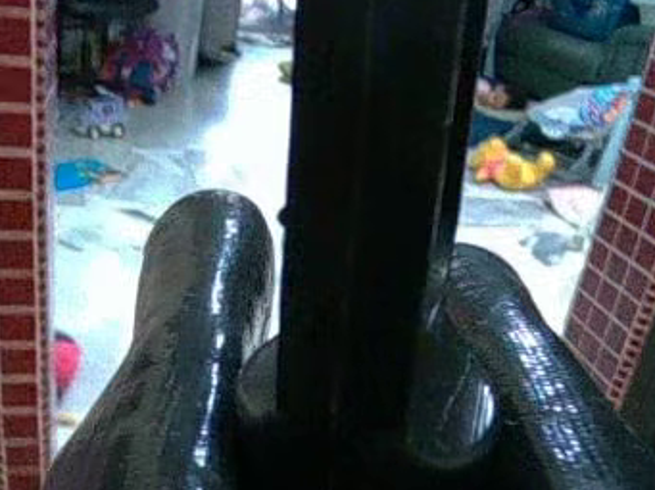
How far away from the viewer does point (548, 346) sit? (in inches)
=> About 2.9in
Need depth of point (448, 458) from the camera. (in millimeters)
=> About 59mm
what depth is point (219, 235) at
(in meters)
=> About 0.090m
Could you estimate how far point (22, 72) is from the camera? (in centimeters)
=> About 77.6cm
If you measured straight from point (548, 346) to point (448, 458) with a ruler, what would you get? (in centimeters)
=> About 1.9cm
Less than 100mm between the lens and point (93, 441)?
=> Yes
